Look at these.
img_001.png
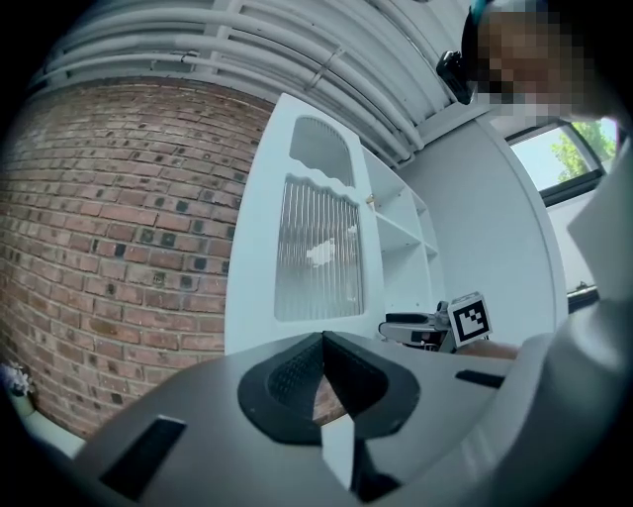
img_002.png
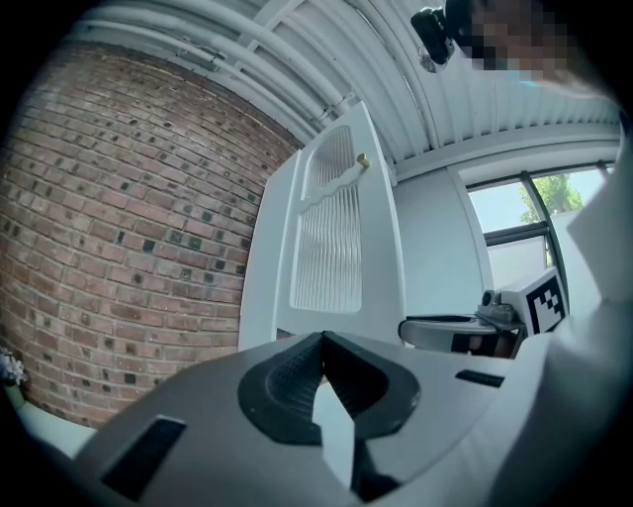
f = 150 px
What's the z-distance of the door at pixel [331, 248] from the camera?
0.279 meters

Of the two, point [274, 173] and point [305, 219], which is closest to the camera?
point [305, 219]

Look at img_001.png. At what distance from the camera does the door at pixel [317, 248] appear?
0.255 meters

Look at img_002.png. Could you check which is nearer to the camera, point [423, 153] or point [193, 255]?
point [193, 255]

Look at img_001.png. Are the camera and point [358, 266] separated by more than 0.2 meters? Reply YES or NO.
YES

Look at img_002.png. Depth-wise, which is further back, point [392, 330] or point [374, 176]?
point [374, 176]

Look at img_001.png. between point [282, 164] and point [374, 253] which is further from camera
point [374, 253]

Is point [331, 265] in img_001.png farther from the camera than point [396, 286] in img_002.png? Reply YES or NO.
YES

